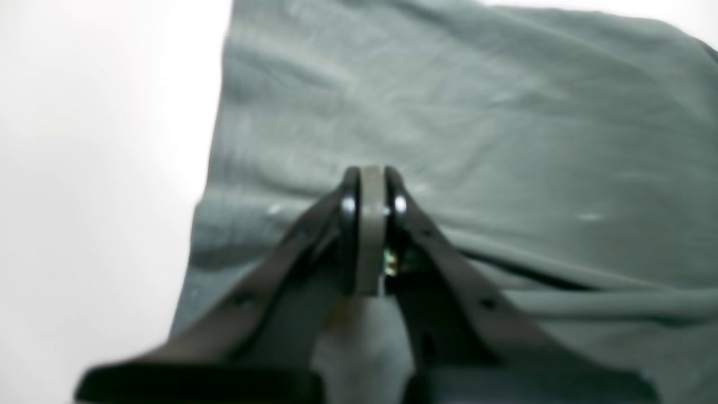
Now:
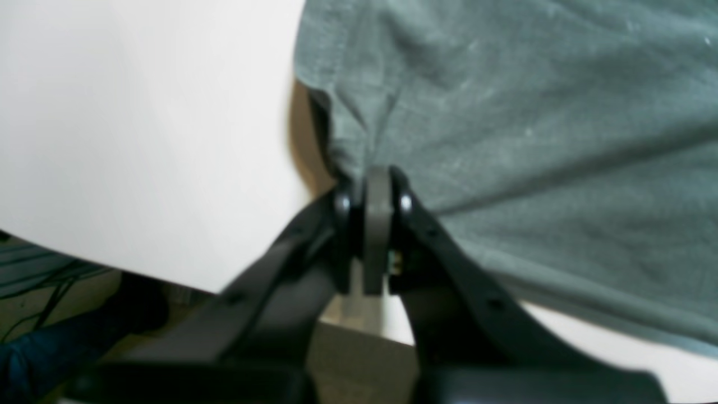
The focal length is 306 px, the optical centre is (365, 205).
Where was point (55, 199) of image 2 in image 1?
out of view
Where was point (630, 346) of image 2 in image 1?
out of view
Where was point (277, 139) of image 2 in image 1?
out of view
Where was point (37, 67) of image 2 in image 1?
out of view
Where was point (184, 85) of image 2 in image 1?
out of view
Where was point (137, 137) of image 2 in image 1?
out of view
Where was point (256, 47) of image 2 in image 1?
out of view
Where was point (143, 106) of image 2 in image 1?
out of view
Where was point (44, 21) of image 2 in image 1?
out of view
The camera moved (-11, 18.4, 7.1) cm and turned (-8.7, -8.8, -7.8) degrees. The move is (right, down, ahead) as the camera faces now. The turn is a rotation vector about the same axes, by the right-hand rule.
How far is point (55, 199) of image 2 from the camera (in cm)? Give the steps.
Match in image 1: out of view, so can't triangulate
Estimated depth ≈ 13.2 cm
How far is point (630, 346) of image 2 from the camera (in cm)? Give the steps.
Match in image 1: out of view, so can't triangulate
Estimated depth ≈ 13.6 cm
